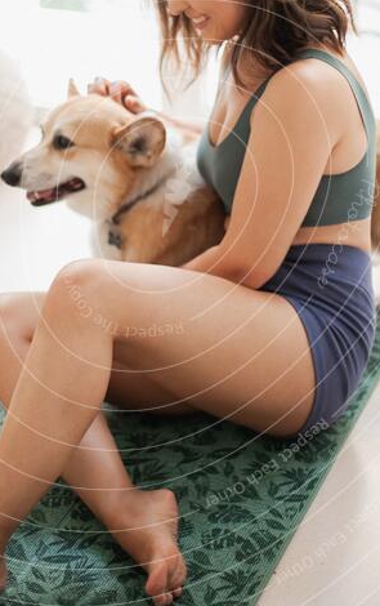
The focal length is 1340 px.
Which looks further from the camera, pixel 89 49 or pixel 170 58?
pixel 89 49

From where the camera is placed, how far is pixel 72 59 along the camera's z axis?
3.51m

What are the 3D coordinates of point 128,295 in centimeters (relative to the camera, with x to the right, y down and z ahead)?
(-9, -1, 191)

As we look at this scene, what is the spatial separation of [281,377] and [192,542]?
0.29m

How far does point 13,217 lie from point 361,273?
115 centimetres

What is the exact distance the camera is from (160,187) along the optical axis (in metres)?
2.26

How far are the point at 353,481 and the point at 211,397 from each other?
30 cm

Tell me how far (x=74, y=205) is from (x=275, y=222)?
1.47 ft

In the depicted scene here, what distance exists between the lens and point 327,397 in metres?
2.14

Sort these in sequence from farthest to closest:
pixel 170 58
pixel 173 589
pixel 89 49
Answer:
pixel 89 49 → pixel 170 58 → pixel 173 589

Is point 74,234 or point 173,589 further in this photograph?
point 74,234

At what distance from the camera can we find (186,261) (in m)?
2.28

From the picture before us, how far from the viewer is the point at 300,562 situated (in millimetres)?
2042

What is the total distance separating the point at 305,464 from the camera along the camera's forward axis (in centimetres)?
223

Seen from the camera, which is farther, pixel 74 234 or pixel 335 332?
pixel 74 234

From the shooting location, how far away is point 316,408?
2.14 m

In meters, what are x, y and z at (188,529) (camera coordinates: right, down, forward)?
(0.00, 0.35, 2.10)

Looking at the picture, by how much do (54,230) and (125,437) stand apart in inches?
33.6

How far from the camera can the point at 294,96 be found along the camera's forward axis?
1.97 meters

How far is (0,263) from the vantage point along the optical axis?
291cm

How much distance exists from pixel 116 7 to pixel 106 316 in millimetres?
1834

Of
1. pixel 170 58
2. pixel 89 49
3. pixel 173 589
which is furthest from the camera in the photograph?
pixel 89 49

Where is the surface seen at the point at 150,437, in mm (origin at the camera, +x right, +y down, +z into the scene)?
(-68, 229, 2299)
